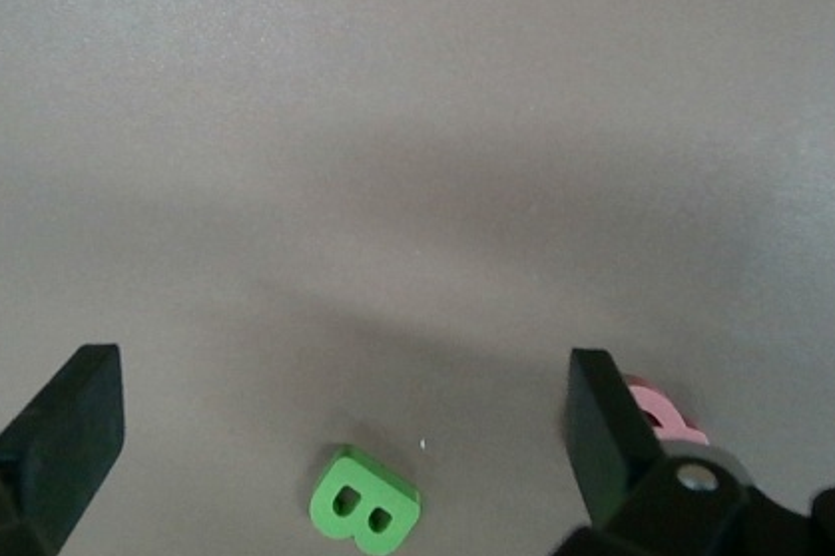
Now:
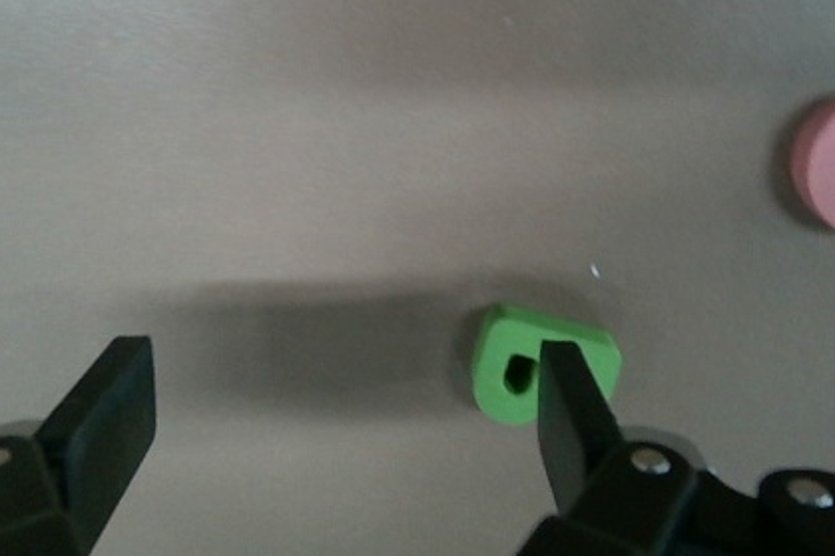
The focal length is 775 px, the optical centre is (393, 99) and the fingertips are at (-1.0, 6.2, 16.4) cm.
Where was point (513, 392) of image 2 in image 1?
[337, 514]
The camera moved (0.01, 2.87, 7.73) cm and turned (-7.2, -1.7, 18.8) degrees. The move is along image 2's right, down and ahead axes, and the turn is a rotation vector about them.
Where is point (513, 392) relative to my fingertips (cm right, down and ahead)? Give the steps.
Match in image 1: (337, 514)
Lens distortion: small
Corrected for the turn = (337, 514) rotated by (7.2, 1.7, -18.8) degrees = (476, 390)
Disparity in x = 476 − 513 = -37 px
Pixels from centre = 476 − 393 = 83 px
Depth = (focal length × move right − pixels from centre × move ahead) / disparity = (775 × 0.01 − 83 × 7.73) / (-37) = (7.75 − 641.59) / (-37) = -633.84 / (-37) = 17.1 cm
Right of the camera = (x − centre x) × depth / focal length = (513 − 393) × 17.1 / 775 = 2.6 cm
Down from the camera = (y − centre y) × depth / focal length = (392 − 99) × 17.1 / 775 = 6.5 cm
Offset = (right, down, depth) − fingertips = (2.6, 6.5, 17.1) − (-1.0, 6.2, 16.4) = (3.6, 0.3, 0.7) cm
Is that point where the fingertips would close? maybe
